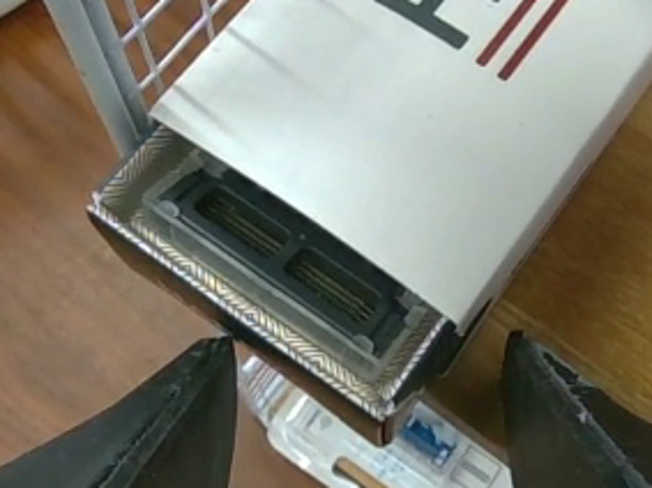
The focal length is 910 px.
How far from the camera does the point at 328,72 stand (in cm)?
13.7

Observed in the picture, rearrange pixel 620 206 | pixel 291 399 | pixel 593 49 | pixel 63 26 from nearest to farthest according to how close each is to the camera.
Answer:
pixel 63 26 < pixel 593 49 < pixel 620 206 < pixel 291 399

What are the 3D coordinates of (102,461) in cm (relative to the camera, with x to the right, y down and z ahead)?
(-2.3, 2.2, 9.4)

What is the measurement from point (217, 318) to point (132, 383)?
284 mm

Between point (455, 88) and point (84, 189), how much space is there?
0.330 meters

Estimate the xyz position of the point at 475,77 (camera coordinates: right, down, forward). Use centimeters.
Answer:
(2.3, -2.5, 13.7)

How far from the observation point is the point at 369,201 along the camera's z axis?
131mm

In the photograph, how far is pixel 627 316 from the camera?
0.521ft

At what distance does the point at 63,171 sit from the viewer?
1.448 feet

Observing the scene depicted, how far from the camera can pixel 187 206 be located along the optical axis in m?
0.137

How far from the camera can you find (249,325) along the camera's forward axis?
13.1 centimetres

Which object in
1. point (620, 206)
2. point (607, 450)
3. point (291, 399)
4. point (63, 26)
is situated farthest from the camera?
point (291, 399)

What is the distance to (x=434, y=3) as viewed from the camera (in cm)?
14.0

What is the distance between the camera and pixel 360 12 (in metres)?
0.140

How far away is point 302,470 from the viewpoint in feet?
1.285

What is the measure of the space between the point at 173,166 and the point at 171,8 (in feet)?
1.154

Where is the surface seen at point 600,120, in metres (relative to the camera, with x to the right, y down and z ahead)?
(0.042, -0.019, 0.136)

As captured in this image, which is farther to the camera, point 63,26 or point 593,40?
point 593,40

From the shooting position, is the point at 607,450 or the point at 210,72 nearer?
the point at 607,450

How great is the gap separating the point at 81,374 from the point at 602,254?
0.978ft

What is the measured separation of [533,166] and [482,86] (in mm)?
15

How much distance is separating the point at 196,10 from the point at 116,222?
0.354 metres

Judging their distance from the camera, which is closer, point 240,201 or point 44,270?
point 240,201
